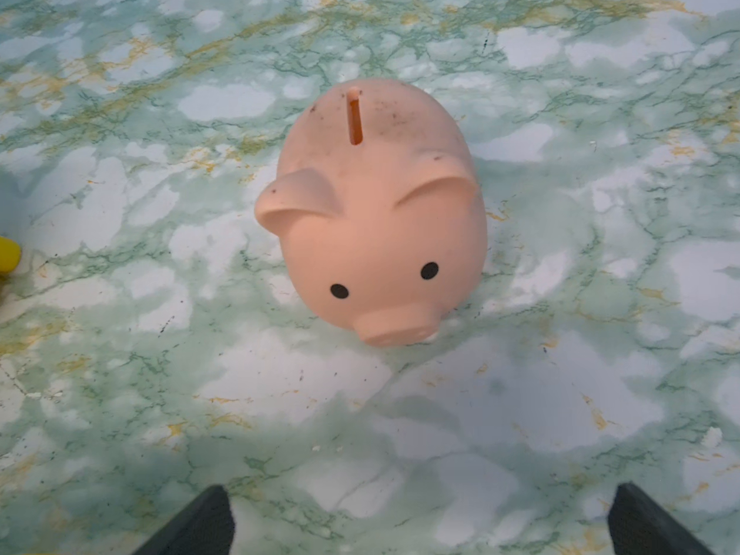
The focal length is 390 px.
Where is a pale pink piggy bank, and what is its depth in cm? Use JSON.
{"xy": [371, 205], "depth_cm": 14.4}
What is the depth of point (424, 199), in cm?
14.5
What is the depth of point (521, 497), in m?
0.189
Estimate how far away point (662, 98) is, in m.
0.267
